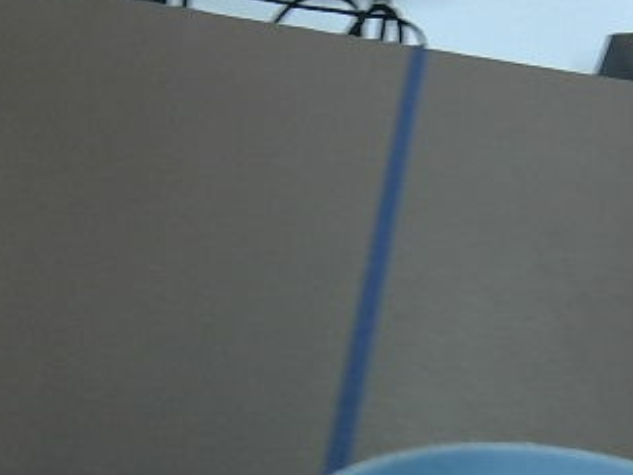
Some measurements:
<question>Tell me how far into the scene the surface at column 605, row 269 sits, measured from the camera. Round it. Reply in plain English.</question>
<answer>The surface at column 605, row 269 is at a depth of 47 cm.</answer>
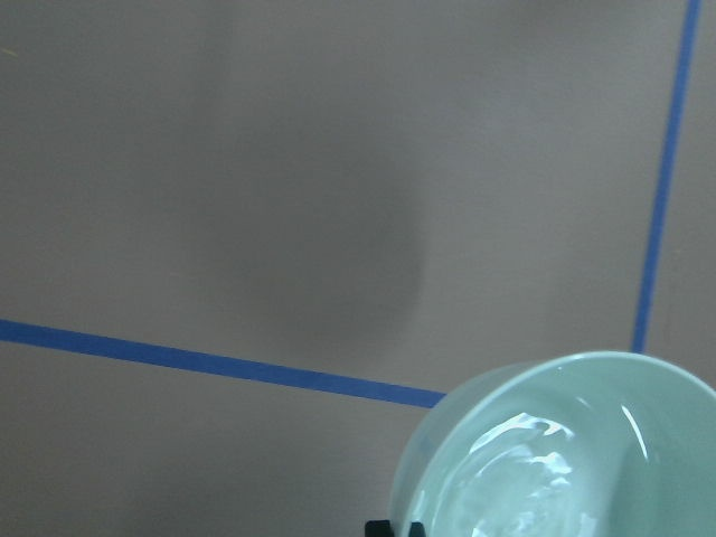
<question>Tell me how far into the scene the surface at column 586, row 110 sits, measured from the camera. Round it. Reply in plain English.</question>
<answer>The surface at column 586, row 110 is at a depth of 31 cm.</answer>
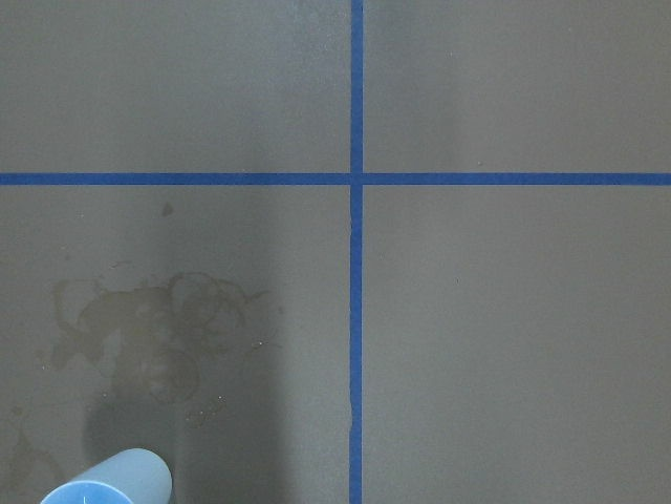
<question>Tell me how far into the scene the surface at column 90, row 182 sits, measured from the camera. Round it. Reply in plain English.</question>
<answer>The surface at column 90, row 182 is at a depth of 40 cm.</answer>
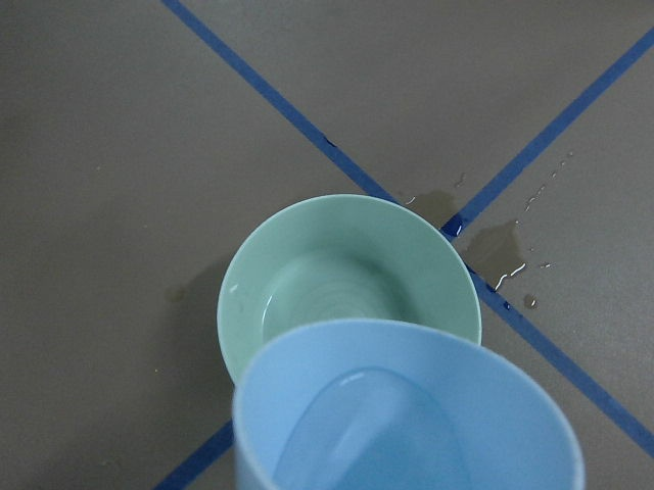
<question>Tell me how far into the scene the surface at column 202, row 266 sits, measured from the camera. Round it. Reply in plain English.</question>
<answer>The surface at column 202, row 266 is at a depth of 27 cm.</answer>
